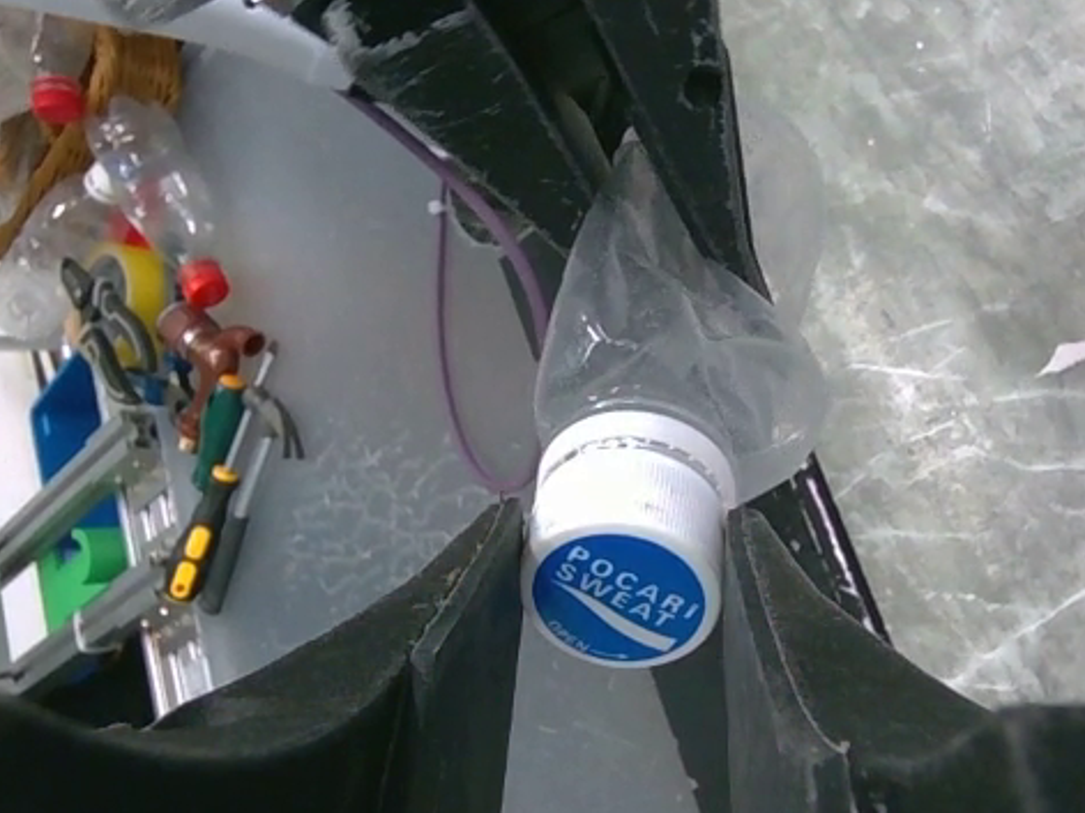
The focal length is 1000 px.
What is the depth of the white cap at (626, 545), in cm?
14.6
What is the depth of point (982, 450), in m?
0.400
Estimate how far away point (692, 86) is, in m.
0.174
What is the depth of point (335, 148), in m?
0.658
